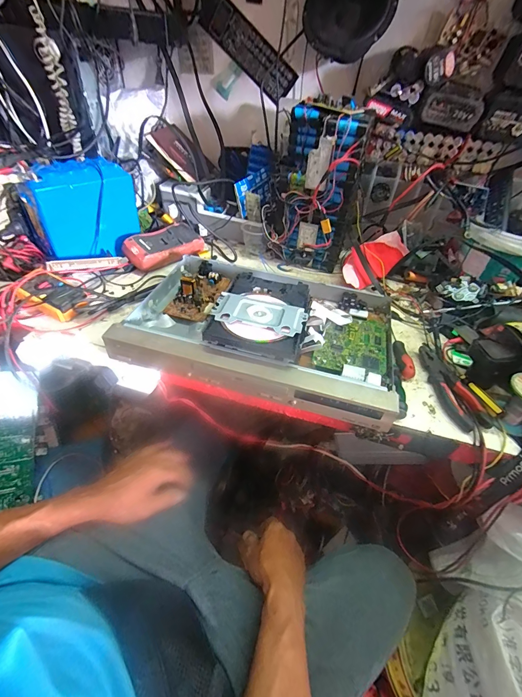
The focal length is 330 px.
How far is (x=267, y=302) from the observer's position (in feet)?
1.646

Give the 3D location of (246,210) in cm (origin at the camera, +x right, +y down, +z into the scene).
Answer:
(-3.2, -30.7, 72.5)

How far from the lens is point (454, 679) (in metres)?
0.452

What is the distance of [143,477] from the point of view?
0.507m

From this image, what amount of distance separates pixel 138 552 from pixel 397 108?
886 millimetres

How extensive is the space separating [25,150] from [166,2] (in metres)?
0.411

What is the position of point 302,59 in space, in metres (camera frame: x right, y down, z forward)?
(0.085, -0.596, 0.673)

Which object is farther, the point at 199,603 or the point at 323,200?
the point at 323,200

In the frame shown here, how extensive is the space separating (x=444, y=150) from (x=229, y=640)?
90.2cm

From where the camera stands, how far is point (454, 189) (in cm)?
62.5

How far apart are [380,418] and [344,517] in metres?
0.474

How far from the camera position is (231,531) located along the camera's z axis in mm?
935

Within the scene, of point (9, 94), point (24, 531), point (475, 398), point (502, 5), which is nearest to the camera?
point (24, 531)

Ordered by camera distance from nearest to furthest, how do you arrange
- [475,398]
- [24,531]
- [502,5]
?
[24,531] < [475,398] < [502,5]

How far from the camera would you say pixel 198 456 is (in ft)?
3.177

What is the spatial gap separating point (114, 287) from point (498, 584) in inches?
30.74

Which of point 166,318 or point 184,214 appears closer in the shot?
point 166,318

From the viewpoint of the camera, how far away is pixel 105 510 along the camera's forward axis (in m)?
0.472

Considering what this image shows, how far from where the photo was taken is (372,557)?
52.2cm

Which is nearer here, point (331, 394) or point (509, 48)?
point (331, 394)

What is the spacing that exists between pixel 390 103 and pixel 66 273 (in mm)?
698

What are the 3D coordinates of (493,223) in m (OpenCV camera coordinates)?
(0.447, -0.241, 0.628)

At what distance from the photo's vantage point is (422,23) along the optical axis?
0.595m
